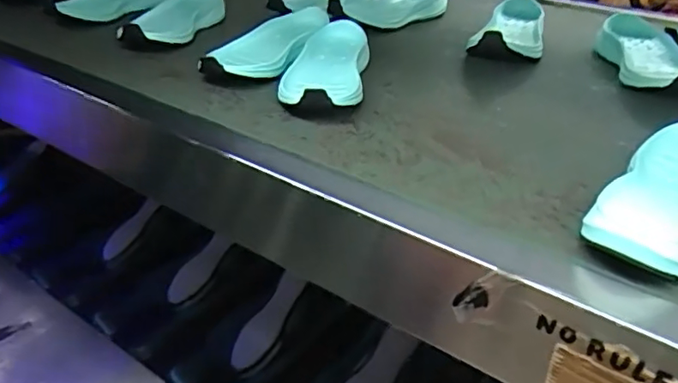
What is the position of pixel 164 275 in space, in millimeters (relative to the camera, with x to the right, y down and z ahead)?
(-311, 148, 1018)

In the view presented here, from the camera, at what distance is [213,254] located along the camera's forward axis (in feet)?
3.376

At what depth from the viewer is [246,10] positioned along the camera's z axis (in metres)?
0.848

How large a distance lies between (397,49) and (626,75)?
0.288 m

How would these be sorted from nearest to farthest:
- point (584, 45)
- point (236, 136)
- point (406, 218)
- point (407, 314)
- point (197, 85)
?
point (406, 218) → point (236, 136) → point (197, 85) → point (584, 45) → point (407, 314)

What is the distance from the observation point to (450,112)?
23.16 inches

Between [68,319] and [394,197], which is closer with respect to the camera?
[394,197]

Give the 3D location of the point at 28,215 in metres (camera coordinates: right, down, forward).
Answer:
(-0.670, 0.053, 1.228)

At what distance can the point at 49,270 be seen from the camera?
1.101m

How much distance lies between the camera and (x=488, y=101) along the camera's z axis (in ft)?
2.095

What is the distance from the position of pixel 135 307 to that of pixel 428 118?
0.662m

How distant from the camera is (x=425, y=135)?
55.0 centimetres

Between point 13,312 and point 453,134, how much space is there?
753 mm

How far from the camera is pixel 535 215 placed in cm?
44.5

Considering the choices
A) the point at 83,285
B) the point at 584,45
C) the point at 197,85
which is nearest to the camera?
the point at 197,85

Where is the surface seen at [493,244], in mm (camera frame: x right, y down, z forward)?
(109, 37, 411)

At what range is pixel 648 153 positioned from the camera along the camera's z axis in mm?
495

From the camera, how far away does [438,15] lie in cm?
90.0

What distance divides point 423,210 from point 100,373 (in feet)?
1.925

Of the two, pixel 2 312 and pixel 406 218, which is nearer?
pixel 406 218

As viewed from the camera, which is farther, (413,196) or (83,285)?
(83,285)

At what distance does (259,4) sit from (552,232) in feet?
1.914

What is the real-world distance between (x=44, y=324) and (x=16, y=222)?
44.7cm
